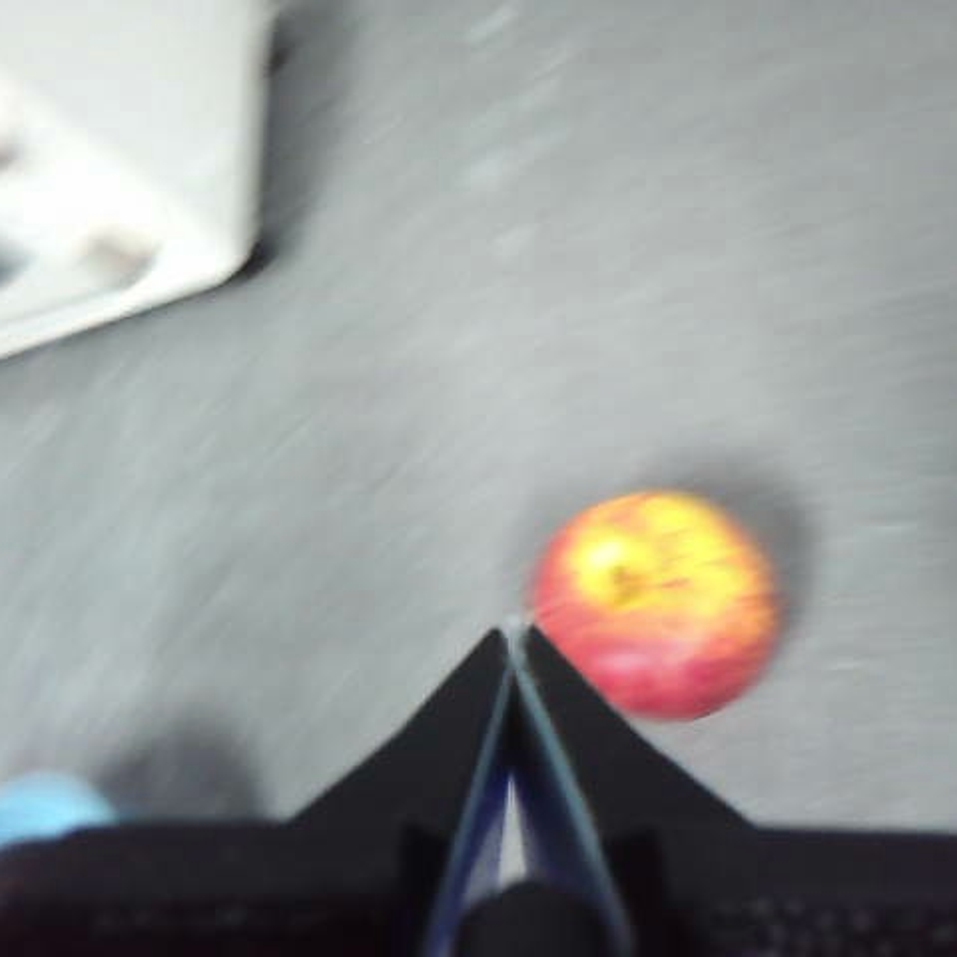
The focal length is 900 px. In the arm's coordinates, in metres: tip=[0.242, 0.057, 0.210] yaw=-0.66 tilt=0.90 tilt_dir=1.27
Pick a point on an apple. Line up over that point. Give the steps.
Apple: at (654, 593)
Going straight down, the gripper lands at: (749, 795)
Offset right in the image: about -0.013 m
Offset up in the image: about 0.053 m
Image right, in the arm's axes = (cos(yaw), sin(yaw)) = (cos(-0.66), sin(-0.66)) = (0.790, -0.613)
Image up, in the arm's axes = (-sin(yaw), cos(yaw)) = (0.613, 0.790)
Move = offset right * image right + offset up * image up = -0.013 * (0.790, -0.613) + 0.053 * (0.613, 0.790) = (0.022, 0.050) m
New position = tip + move = (0.242, 0.057) + (0.022, 0.050) = (0.264, 0.107) m
Length of the move = sqrt(0.022^2 + 0.050^2) = 0.055 m
Lined up already (within 0.02 m)? 0.055 >= 0.02, so no
